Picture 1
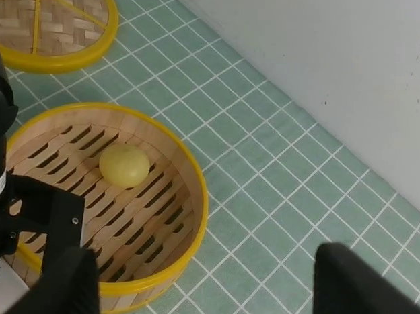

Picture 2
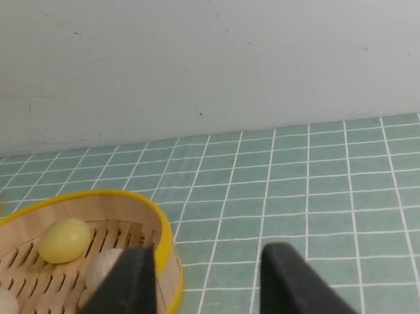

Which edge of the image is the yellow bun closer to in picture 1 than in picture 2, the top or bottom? top
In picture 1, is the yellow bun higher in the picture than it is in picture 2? yes
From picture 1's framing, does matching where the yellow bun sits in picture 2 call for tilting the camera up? yes
